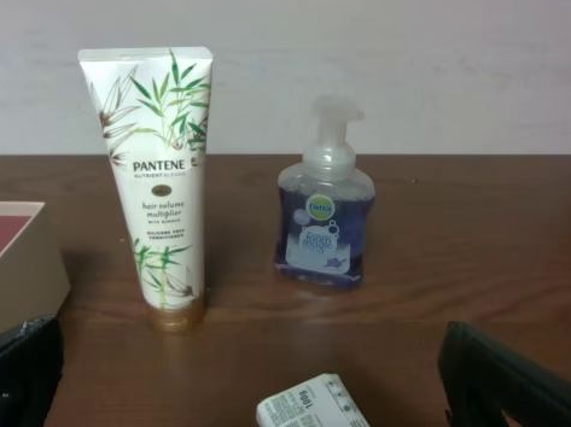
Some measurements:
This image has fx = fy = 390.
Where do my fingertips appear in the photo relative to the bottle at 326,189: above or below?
Below
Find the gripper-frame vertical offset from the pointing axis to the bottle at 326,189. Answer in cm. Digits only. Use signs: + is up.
-4.5
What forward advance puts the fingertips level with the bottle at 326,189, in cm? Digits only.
21.8
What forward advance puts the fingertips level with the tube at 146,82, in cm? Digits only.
16.6
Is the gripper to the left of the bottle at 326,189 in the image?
Yes
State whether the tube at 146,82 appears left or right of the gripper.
left
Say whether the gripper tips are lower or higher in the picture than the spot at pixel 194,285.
Lower
